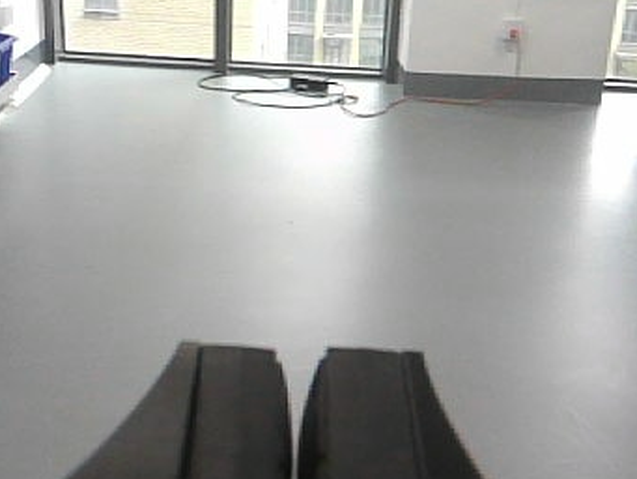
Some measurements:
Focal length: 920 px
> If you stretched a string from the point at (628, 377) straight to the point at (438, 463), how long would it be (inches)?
approx. 76.7 in
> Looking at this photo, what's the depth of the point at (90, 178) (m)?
approx. 2.832 m
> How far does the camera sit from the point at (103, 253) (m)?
approx. 2.327 m
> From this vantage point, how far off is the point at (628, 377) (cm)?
approx. 193.1 cm
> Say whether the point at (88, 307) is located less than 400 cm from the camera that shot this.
yes
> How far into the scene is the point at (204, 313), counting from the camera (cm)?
approx. 205.7 cm
